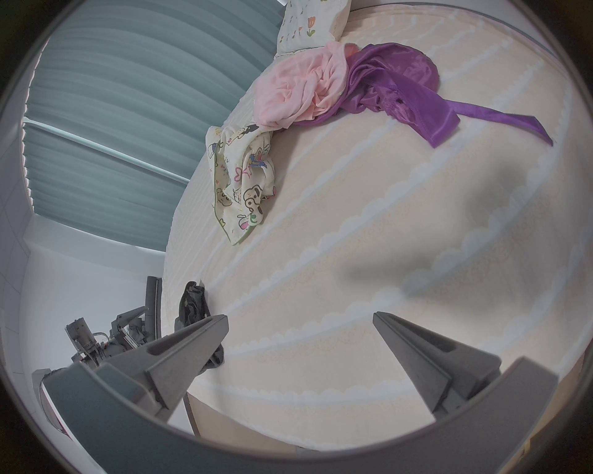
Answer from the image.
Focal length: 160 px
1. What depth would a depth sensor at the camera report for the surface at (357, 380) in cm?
11 cm
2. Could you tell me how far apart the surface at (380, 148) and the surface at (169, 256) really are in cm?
136 cm
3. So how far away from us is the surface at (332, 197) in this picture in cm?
18 cm
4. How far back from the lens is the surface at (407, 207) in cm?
12 cm
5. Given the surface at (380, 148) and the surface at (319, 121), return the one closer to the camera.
the surface at (380, 148)
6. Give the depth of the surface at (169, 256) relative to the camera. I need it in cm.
100 cm
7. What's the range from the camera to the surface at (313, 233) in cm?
19 cm
